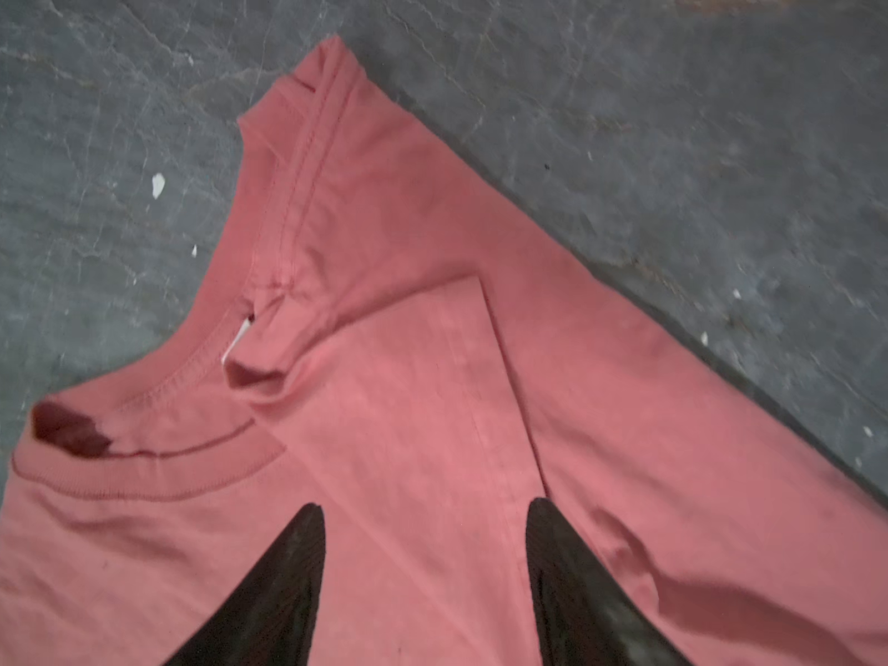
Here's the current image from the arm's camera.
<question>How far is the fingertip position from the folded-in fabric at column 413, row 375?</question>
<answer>81 millimetres away.</answer>
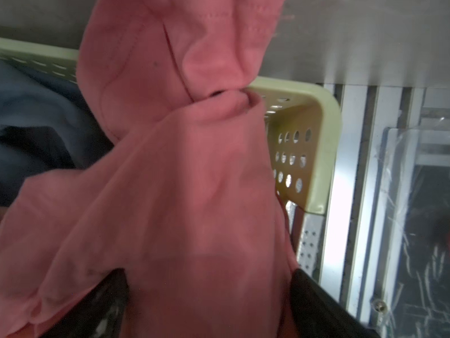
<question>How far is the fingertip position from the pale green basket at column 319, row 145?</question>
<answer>89 millimetres away.</answer>
